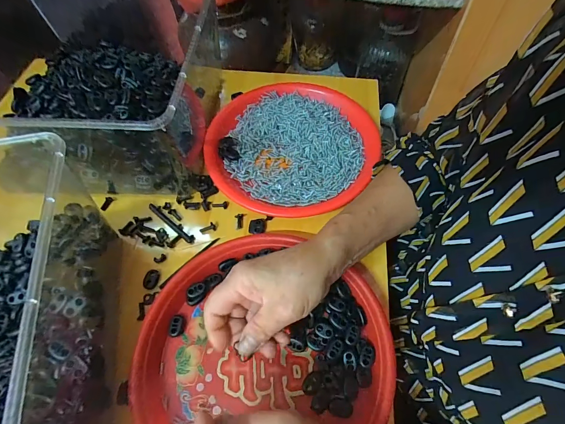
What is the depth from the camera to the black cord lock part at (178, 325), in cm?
32.4
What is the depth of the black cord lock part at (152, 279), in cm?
34.9
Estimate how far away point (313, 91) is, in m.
0.41
